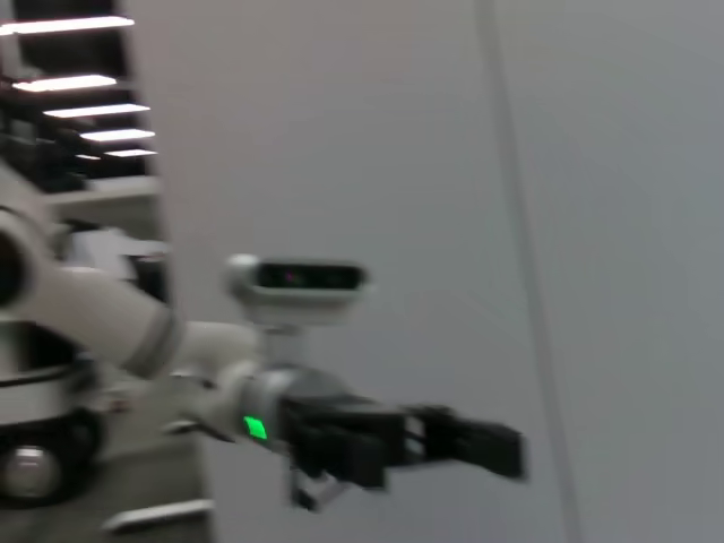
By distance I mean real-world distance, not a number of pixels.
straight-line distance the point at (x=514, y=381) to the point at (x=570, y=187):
9.9 inches
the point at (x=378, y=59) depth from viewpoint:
32.9 inches
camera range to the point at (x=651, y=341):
34.1 inches
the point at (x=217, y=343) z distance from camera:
26.6 inches
